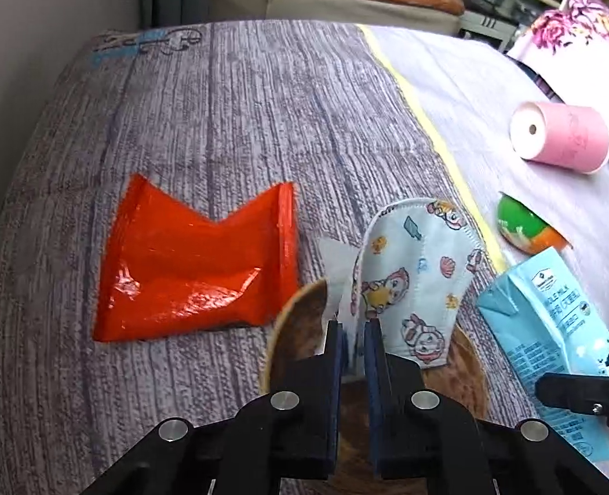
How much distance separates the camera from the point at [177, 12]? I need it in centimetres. It's 77.1cm away.
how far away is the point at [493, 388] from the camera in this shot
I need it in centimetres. Maybe 16.4cm.
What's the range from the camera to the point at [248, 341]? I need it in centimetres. Depth: 16.7cm.
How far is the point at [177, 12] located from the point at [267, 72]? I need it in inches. 29.9in
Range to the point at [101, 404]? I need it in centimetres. The depth is 14.0cm.
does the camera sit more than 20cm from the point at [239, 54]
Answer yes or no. Yes.
